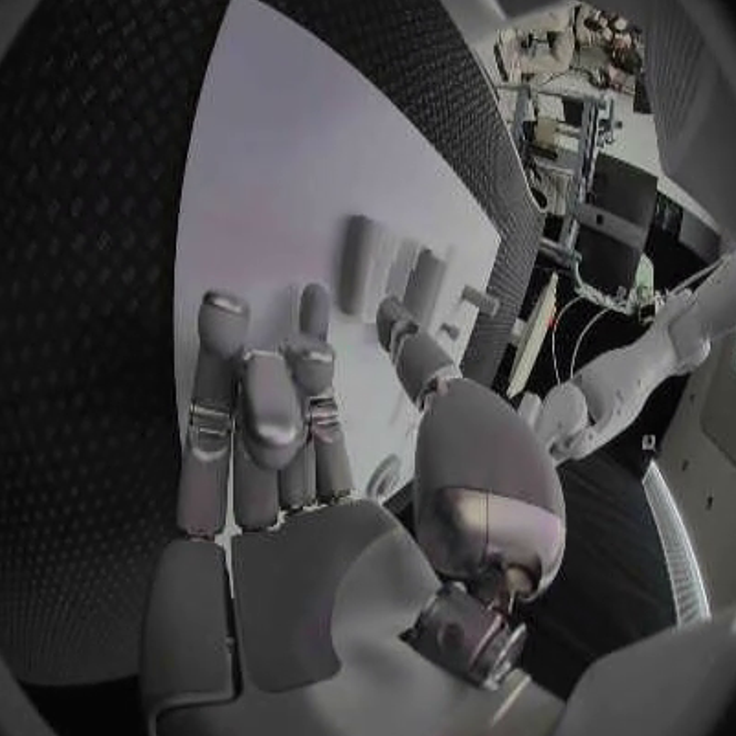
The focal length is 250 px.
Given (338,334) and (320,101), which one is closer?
(320,101)

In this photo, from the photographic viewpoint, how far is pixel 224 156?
80 millimetres

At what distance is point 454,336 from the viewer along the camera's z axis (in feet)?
0.853

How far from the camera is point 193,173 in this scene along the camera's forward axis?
0.074 metres

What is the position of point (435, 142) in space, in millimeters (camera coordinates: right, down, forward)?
(58, -148, 166)

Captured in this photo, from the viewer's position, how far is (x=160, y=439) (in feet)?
0.361

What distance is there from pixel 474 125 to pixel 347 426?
0.910 feet

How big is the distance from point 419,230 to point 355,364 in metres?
0.104

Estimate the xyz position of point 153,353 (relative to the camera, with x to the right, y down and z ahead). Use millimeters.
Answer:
(-107, -5, 94)

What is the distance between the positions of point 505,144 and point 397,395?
308mm

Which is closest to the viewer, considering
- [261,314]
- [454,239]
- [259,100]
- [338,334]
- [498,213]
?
[259,100]

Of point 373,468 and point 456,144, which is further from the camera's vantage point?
point 373,468

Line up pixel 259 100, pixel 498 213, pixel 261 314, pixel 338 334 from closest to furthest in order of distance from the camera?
pixel 259 100 < pixel 261 314 < pixel 338 334 < pixel 498 213

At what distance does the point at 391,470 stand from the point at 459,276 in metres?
0.215

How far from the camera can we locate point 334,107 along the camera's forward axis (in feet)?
0.337

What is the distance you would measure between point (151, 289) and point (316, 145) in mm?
100

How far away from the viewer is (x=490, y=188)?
259 mm

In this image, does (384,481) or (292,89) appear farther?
(384,481)

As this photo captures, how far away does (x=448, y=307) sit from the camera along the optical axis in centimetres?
26.7

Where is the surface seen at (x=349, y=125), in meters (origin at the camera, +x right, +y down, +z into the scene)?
(-0.009, -0.110, 0.113)

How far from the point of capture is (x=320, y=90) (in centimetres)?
9.4

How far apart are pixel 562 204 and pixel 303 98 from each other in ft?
7.146

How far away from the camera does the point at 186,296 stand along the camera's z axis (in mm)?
92
